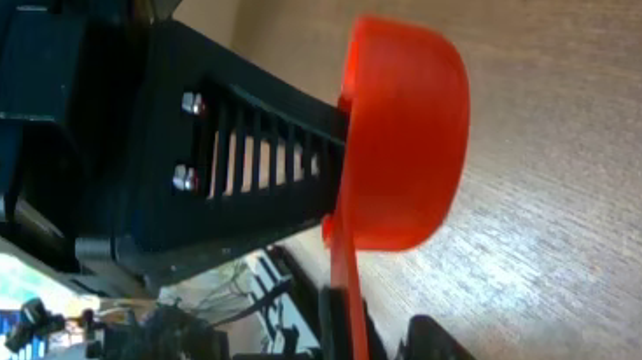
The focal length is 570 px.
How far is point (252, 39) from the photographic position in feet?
2.462

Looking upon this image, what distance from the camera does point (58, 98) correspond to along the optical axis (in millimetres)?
112

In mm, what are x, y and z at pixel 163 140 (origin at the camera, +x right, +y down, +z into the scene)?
(-39, -10, 139)

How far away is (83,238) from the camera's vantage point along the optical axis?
12.8 cm

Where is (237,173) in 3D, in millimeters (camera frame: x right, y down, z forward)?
(-22, -2, 150)

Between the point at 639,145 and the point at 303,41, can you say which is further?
the point at 303,41

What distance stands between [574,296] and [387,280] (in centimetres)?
15.3

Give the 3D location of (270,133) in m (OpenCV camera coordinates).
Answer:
(-0.014, -0.013, 0.156)

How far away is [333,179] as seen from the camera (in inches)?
6.04

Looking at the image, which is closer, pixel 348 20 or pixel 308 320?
pixel 308 320

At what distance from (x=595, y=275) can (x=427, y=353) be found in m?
0.190

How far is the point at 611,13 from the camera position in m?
0.243

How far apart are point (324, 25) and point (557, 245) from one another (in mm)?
333

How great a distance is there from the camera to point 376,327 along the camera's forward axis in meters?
0.395

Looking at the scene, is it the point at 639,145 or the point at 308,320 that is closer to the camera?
the point at 639,145

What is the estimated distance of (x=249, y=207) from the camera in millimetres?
144

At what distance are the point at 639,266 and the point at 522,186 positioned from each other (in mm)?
70

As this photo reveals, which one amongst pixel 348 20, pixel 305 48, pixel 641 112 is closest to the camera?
pixel 641 112

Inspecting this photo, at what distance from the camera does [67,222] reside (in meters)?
0.129

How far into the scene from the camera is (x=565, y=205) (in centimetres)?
25.9

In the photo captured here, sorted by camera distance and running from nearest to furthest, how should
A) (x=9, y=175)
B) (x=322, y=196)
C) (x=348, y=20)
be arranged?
(x=9, y=175) < (x=322, y=196) < (x=348, y=20)

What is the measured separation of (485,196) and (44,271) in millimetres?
227

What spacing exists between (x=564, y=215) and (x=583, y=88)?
0.057 m
